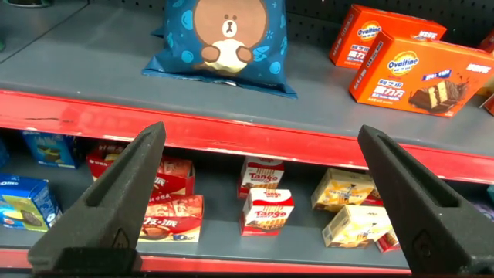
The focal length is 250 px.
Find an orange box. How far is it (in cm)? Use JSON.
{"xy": [421, 66], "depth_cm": 35.3}
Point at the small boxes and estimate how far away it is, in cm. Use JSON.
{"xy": [265, 208], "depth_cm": 56.0}
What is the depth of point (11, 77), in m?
0.27
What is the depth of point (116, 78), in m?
0.31
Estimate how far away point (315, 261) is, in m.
0.62
